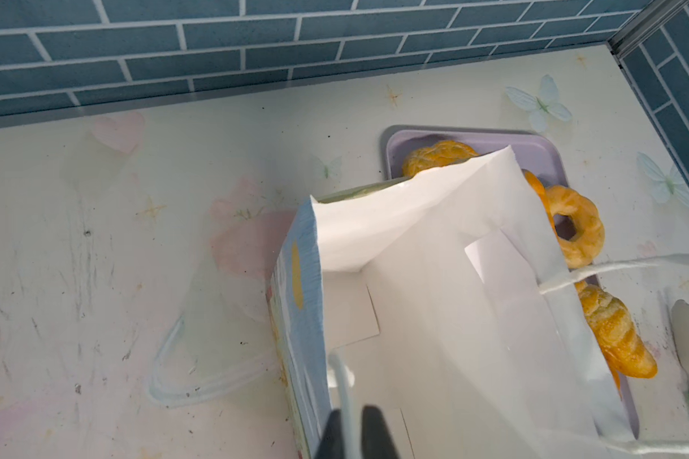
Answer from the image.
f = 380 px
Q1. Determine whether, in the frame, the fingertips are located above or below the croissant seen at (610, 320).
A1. below

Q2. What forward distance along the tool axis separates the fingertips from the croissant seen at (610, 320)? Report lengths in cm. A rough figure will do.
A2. 26 cm

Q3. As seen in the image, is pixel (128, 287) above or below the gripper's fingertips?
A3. above

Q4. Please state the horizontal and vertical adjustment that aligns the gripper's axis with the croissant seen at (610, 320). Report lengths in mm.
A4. right by 292 mm / down by 210 mm

